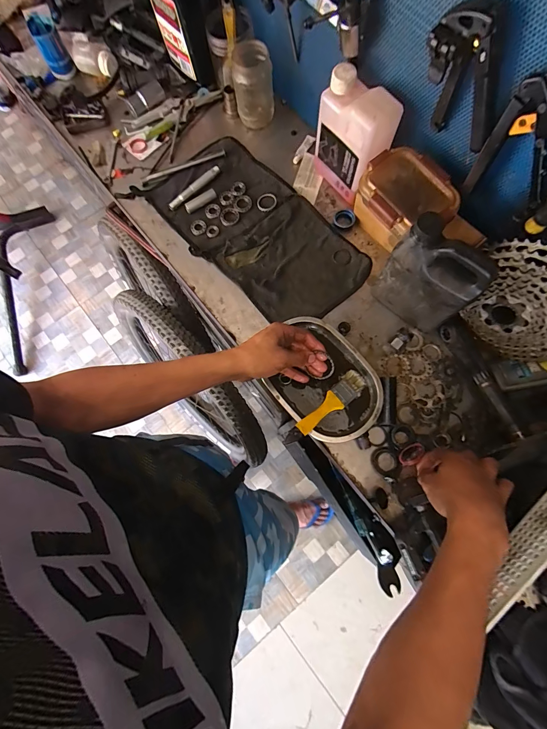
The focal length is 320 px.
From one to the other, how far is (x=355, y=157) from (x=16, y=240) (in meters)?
1.644

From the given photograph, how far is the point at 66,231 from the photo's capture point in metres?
1.533

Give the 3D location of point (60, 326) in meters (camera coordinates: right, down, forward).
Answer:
(-0.961, -0.171, 1.460)

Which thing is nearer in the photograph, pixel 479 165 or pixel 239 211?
pixel 479 165

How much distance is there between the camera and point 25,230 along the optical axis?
1.489 meters

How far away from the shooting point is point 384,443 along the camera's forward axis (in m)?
0.530

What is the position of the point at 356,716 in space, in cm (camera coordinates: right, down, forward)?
(7.1, 30.2, 27.7)

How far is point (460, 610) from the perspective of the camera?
0.292 metres

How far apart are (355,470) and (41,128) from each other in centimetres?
223.1

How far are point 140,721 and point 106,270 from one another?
5.447 ft

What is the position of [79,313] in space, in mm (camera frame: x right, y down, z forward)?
(-886, -232, 1475)

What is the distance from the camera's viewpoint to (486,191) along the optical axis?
46.0cm

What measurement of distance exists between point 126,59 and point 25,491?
869 millimetres

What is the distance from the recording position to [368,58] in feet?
1.597

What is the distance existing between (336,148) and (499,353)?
444 mm

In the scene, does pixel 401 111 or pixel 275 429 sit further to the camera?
pixel 275 429

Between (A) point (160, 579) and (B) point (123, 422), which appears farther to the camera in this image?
(B) point (123, 422)

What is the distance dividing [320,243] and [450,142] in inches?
9.45

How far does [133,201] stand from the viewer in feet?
2.099

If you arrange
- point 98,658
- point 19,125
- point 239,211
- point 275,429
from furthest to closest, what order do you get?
point 19,125, point 275,429, point 239,211, point 98,658

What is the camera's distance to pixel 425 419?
0.530m

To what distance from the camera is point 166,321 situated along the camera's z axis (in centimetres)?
78.0

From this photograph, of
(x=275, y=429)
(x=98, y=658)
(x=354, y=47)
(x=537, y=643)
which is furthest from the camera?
(x=275, y=429)
